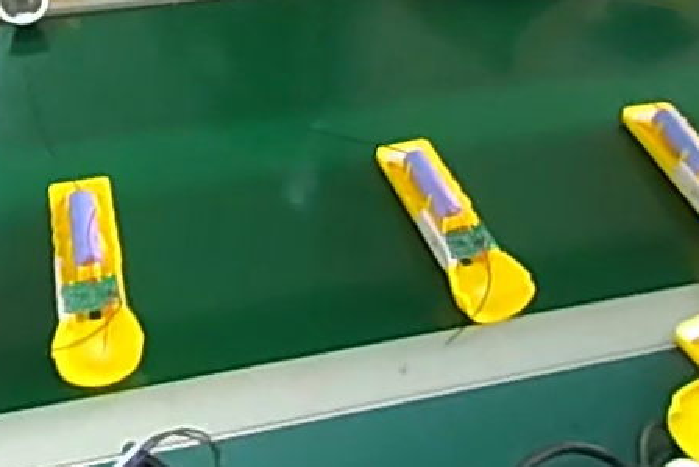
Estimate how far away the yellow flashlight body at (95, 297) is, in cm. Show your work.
Edge pixels: (94, 178), (98, 389)
Actual size ≈ 14.1 cm
Apparent size = √((98 − 94)² + (389 − 178)²) = 211 px
Focal length ≈ 940 px
Distance from the camera = focal length × actual size / apparent size = 940 × 14.1 / 211 = 62.8 cm
